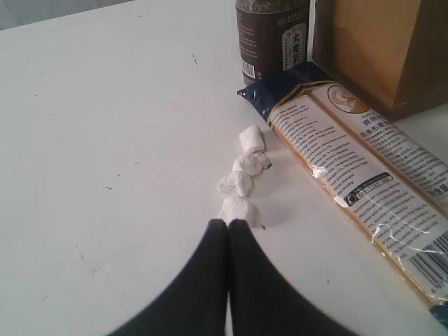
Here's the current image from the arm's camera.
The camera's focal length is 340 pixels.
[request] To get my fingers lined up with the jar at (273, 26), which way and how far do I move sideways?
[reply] Right by 4.5 centimetres.
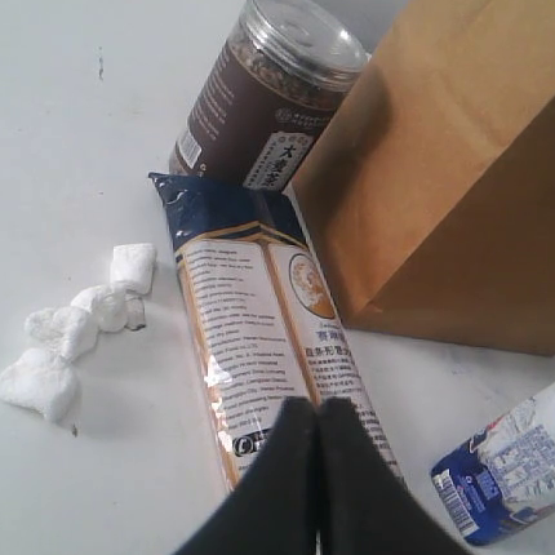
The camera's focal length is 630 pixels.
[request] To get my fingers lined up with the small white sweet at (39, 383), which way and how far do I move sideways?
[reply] Left by 10.7 centimetres.
